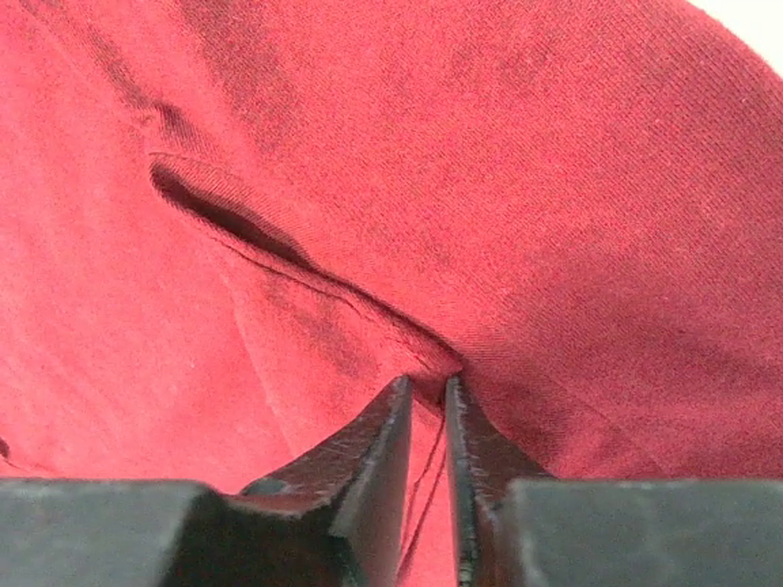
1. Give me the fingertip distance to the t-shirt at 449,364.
1.1 cm
